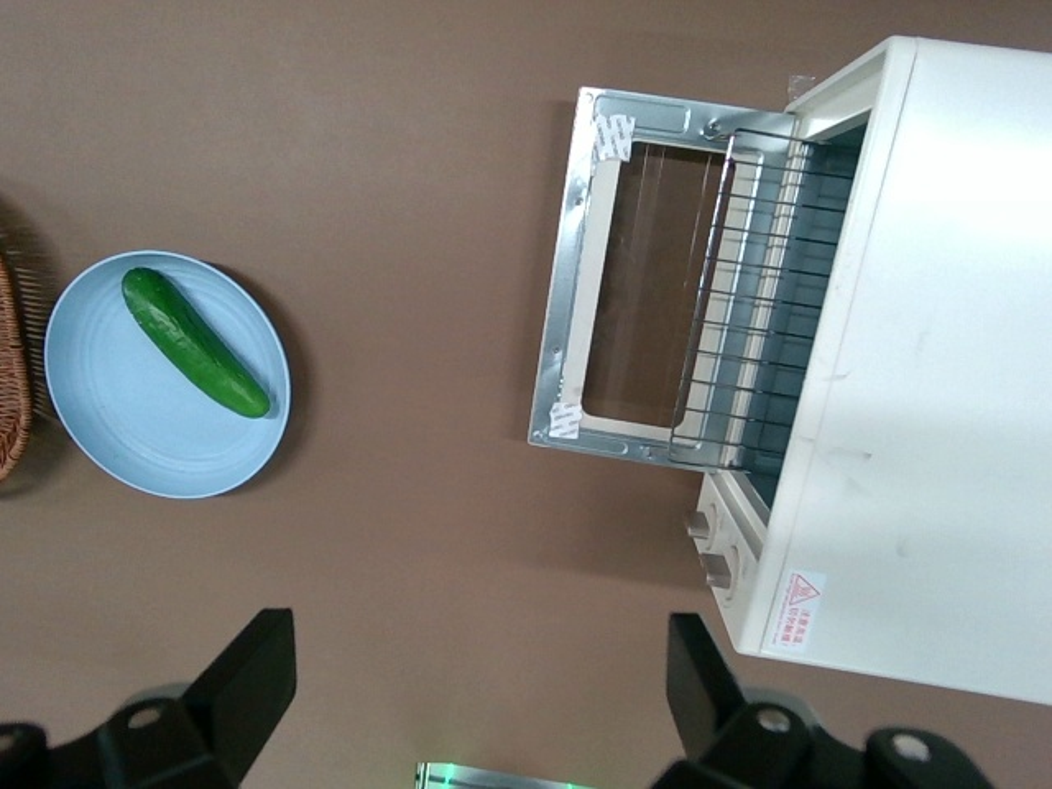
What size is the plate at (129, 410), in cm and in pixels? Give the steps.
Physical size ≈ 22.7 cm
Edge pixels: (73, 281), (261, 468)
Size in pixels = √((261 − 73)² + (468 − 281)²) = 265 px
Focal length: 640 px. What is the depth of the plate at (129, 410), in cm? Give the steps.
Distance from the camera = focal length × physical size / size in pixels = 640 × 22.7 / 265 = 54.8 cm
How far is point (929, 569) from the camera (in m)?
0.367
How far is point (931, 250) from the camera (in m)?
0.326
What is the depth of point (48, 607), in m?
0.652
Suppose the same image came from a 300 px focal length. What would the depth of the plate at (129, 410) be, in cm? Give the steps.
Distance from the camera = focal length × physical size / size in pixels = 300 × 22.7 / 265 = 25.7 cm
